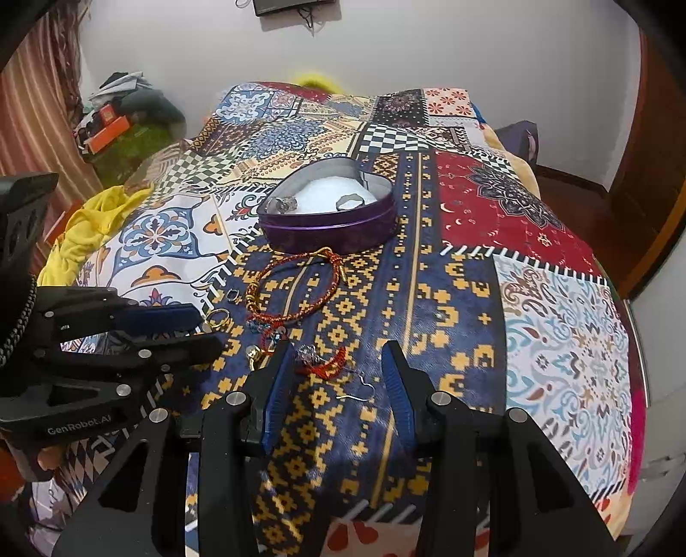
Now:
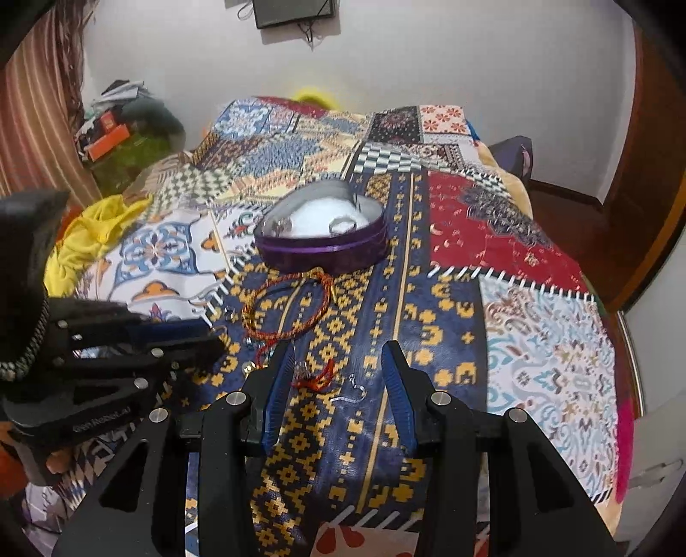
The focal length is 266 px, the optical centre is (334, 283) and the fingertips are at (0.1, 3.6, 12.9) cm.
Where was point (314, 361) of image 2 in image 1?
[322, 344]
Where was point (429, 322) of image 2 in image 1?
[444, 302]
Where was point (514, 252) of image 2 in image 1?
[527, 232]
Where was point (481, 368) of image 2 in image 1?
[499, 350]
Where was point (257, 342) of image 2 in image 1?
[261, 324]
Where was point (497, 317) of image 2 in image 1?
[513, 297]
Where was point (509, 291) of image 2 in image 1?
[524, 270]
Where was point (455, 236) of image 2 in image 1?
[467, 215]
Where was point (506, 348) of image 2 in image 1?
[525, 330]
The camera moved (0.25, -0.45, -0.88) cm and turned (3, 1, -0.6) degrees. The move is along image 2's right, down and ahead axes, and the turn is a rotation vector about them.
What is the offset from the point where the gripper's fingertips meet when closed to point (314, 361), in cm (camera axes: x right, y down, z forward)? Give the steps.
Same point in image 1: (322, 344)
Lens distortion: small
Corrected for the turn = (322, 344) rotated by (-3, -1, 0.6) degrees = (316, 359)
Parallax in x = 316 - 314 = 2 px, too small to triangulate
Estimated depth ≈ 14.6 cm
Right of the camera = (x - centre x) · depth / focal length = (314 - 334) · 14.6 / 266 = -1.1 cm
Down from the camera = (y - centre y) · depth / focal length = (361 - 283) · 14.6 / 266 = 4.3 cm
Offset = (right, down, depth) - fingertips = (-1.1, 4.3, 14.6) - (0.1, 3.6, 12.9) = (-1.2, 0.7, 1.7) cm
Would the fingertips close on that exact spot? maybe
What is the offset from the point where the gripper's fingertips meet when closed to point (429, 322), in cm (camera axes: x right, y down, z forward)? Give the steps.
Same point in image 1: (444, 302)
Lens distortion: too large to triangulate
Estimated depth ≈ 14.4 cm
Right of the camera ≈ 5.5 cm
Down from the camera ≈ 2.2 cm
Offset = (right, down, depth) - fingertips = (5.5, 2.2, 14.4) - (0.1, 3.6, 12.9) = (5.4, -1.4, 1.5) cm
Would the fingertips close on that exact spot? no
